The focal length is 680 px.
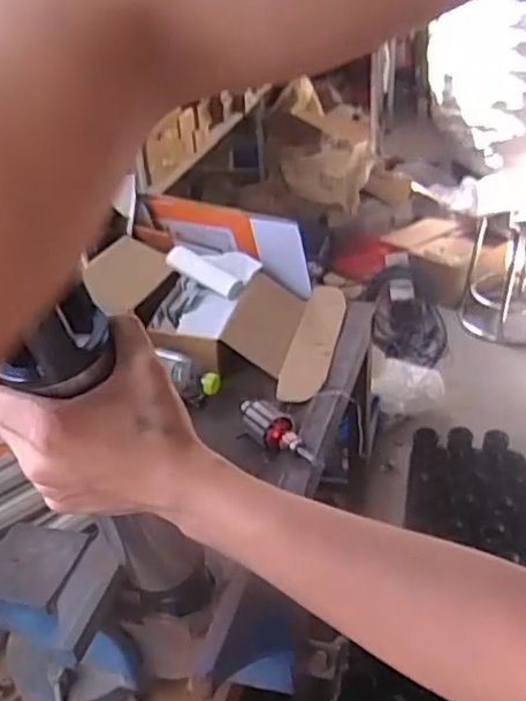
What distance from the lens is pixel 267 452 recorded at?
3.159 feet

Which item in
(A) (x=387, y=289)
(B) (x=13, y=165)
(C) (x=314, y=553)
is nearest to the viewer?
(B) (x=13, y=165)

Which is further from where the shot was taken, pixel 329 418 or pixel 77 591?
pixel 329 418

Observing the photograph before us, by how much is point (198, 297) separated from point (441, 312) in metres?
1.69

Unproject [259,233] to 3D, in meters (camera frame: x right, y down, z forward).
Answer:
(-0.005, -0.215, 1.302)

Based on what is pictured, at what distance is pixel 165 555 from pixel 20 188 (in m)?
0.38

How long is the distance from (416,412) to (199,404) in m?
1.25

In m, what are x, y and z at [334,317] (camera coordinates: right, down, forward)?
(0.133, -0.059, 1.270)

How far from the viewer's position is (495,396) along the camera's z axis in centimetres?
225.6

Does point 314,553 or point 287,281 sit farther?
point 287,281

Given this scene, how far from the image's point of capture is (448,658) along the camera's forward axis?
30.2 cm

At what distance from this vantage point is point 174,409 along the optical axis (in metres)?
0.39

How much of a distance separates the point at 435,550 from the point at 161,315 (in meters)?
0.89

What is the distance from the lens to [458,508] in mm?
1346

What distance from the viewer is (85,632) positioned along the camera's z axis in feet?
1.68

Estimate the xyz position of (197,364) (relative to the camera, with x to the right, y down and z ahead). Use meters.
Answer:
(-0.105, 0.024, 1.098)

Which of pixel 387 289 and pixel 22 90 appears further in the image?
pixel 387 289

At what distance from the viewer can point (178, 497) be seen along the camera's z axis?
374 mm

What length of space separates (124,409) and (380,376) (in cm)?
185.2

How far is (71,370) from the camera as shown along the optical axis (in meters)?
0.37

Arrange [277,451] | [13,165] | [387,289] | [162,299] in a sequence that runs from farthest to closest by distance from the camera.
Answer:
[387,289] → [162,299] → [277,451] → [13,165]

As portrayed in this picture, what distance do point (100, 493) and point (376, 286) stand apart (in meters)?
2.44

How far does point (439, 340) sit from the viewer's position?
8.591ft
